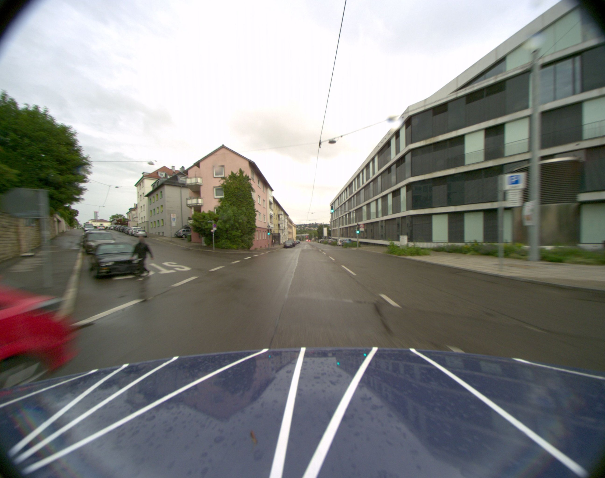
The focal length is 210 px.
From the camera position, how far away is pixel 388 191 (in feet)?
97.1

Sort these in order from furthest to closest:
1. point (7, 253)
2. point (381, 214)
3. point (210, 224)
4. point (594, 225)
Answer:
point (381, 214) → point (210, 224) → point (594, 225) → point (7, 253)

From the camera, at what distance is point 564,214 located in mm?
11404

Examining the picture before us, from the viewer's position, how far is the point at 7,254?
39.8 ft

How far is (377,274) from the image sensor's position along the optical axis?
30.1ft

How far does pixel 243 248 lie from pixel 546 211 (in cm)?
2617

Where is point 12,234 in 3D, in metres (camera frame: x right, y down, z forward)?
(-18.60, -0.46, 13.60)

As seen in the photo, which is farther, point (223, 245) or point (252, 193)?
point (252, 193)

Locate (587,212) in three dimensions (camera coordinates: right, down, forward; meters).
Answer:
(20.50, -2.11, 15.33)

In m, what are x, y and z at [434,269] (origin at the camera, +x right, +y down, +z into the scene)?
(6.44, 1.38, 10.51)

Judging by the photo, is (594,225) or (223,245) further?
(223,245)

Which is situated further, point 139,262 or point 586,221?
point 586,221

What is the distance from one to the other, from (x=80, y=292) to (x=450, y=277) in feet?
43.2

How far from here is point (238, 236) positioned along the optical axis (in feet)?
86.7

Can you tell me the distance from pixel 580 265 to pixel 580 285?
4.63 meters

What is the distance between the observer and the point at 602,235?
14947 mm

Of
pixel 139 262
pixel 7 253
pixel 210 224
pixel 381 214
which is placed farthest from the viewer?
pixel 381 214

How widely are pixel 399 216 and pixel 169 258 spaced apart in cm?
2449

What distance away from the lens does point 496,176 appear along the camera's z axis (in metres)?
18.3

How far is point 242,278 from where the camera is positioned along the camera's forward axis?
348 inches

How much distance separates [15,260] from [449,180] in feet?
109

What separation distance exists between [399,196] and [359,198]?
2024cm

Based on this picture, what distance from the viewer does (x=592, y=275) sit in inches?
288
